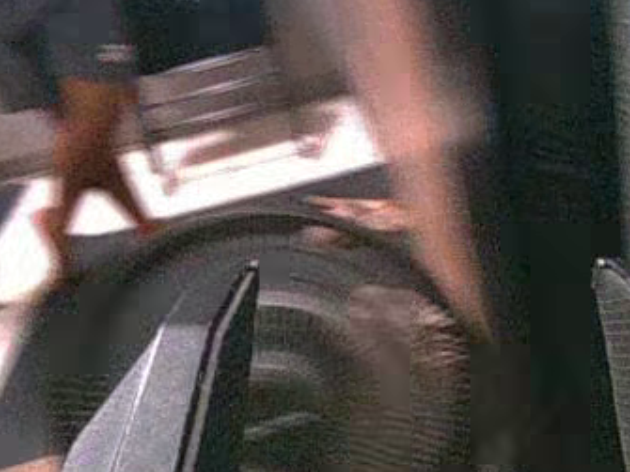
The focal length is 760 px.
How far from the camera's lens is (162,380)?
8.2 cm

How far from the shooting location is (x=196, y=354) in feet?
0.28

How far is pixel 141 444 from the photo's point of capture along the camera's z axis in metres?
0.07

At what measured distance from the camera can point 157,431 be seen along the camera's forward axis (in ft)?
0.25

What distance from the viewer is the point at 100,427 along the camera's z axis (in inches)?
3.16

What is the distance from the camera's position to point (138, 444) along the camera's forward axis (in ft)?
0.25

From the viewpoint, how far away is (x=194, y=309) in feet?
0.31

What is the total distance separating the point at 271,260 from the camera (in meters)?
0.55

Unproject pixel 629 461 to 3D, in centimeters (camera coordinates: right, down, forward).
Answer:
(4.1, 2.9, 9.9)

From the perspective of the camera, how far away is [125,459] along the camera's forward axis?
74 millimetres
